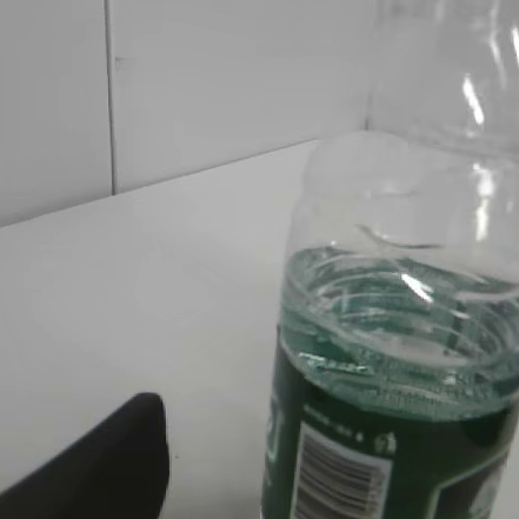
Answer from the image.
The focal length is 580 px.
Camera-to-bottle near 427,226 range?
[a] 240 millimeters [b] 444 millimeters [c] 819 millimeters [d] 1511 millimeters
b
So if I just push forward from here, do I pass within 40 millimeters of the bottle near 427,226?
[a] No [b] Yes
a
